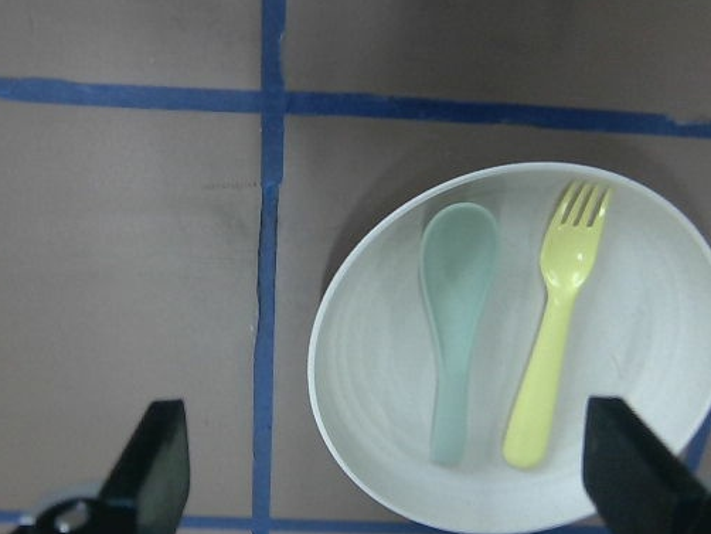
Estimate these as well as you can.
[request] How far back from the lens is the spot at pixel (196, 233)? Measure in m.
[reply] ~0.303 metres
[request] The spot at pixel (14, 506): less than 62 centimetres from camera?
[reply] yes
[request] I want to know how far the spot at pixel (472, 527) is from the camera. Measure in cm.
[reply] ~34.7 centimetres
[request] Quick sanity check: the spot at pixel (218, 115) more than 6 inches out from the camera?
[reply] yes
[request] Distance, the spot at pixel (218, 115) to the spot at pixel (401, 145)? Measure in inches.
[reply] ~3.2 inches
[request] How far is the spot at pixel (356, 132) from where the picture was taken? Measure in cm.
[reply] ~28.9 centimetres
